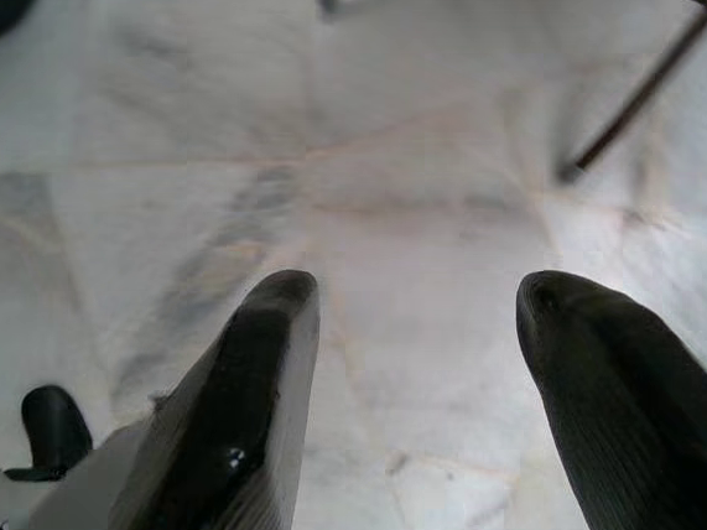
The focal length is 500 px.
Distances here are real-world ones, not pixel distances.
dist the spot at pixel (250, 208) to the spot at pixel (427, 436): 39 centimeters
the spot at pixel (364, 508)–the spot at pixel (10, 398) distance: 50 centimeters
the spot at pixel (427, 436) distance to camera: 68 centimeters
